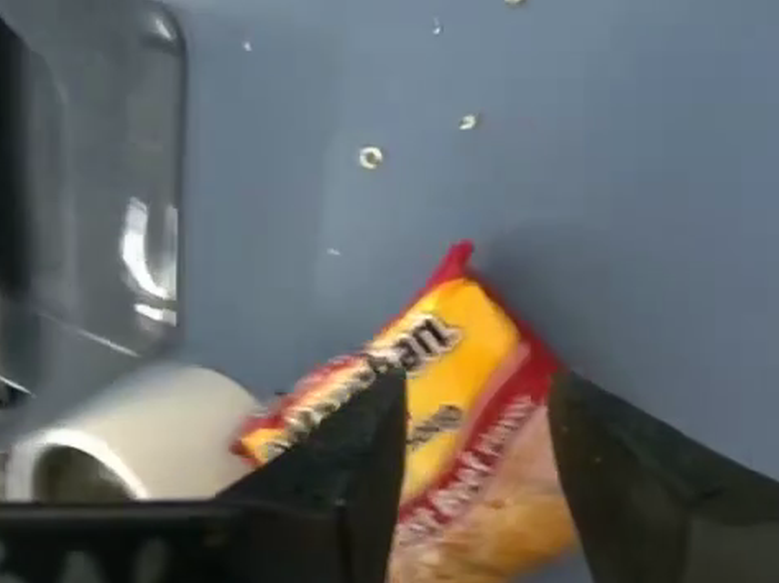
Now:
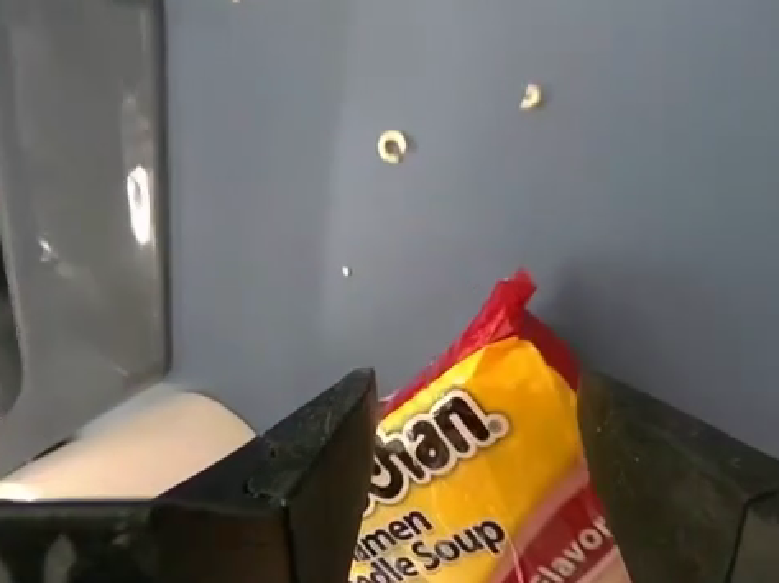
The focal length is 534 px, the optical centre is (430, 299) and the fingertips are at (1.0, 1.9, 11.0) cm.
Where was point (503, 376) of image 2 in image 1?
[458, 303]
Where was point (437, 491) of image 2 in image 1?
[413, 389]
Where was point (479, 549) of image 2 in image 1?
[444, 428]
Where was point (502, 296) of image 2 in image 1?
[454, 254]
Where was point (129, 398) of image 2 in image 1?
[141, 372]
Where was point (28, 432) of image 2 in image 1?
[56, 401]
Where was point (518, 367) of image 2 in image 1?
[467, 297]
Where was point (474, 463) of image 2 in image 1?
[439, 364]
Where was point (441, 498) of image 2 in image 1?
[416, 392]
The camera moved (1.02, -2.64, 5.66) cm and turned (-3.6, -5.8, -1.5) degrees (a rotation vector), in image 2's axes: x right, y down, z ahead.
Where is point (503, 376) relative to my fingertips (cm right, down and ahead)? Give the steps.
In image 1: (458, 303)
Lens distortion: small
Corrected for the turn = (458, 303) rotated by (3.6, 5.8, 1.5) degrees = (513, 271)
Parallax in y = 271 - 376 = -105 px
Pixels from centre = 271 - 299 = -28 px
Depth = (focal length * move down - pixels from centre * move ahead) / parallax = (534 * (-2.64) - (-28) * 5.66) / (-105) = (-1409.76 - (-158.48)) / (-105) = -1251.28 / (-105) = 11.9 cm
Right of the camera = (x - centre x) * depth / focal length = (503 - 430) * 11.9 / 534 = 1.6 cm
Down from the camera = (y - centre y) * depth / focal length = (376 - 299) * 11.9 / 534 = 1.7 cm
From the fingertips = (right, down, depth) - fingertips = (1.6, 1.7, 11.9) - (1.0, 1.9, 11.0) = (0.6, -0.2, 0.9) cm
Would the fingertips close on that exact spot? maybe
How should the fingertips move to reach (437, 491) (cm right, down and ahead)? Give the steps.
In image 1: (413, 389)
Lens distortion: small
Corrected for the turn = (413, 389) rotated by (3.6, 5.8, 1.5) degrees = (465, 355)
Parallax in y = 355 - 491 = -136 px
Pixels from centre = 355 - 299 = 56 px
Depth = (focal length * move down - pixels from centre * move ahead) / parallax = (534 * (-2.64) - 56 * 5.66) / (-136) = (-1409.76 - 316.96) / (-136) = -1726.72 / (-136) = 12.7 cm
Right of the camera = (x - centre x) * depth / focal length = (437 - 430) * 12.7 / 534 = 0.2 cm
Down from the camera = (y - centre y) * depth / focal length = (491 - 299) * 12.7 / 534 = 4.6 cm
From the fingertips = (right, down, depth) - fingertips = (0.2, 4.6, 12.7) - (1.0, 1.9, 11.0) = (-0.8, 2.7, 1.7) cm
Would the fingertips close on that exact spot? no
